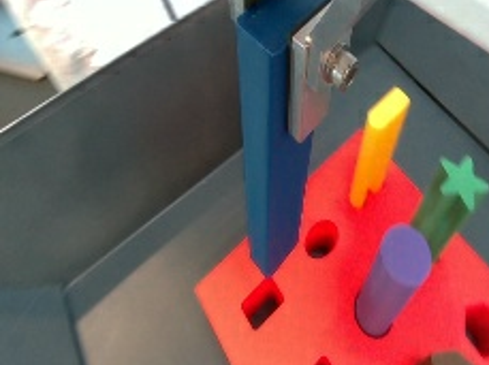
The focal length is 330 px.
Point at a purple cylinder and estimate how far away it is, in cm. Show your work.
Pixel: (402, 265)
Opposite edges: (370, 272), (415, 291)
Apparent size = sqrt((415 - 370)^2 + (291 - 272)^2) = 49 px
Real size: about 3.2 cm
Depth = focal length * real size / apparent size = 330 * 3.2 / 49 = 21.6 cm
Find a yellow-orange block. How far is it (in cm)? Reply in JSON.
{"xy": [385, 118], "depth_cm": 26.7}
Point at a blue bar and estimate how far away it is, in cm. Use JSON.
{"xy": [276, 165], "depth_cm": 16.4}
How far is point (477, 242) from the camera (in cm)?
37.5
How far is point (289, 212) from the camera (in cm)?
20.6
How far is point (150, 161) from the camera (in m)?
0.38
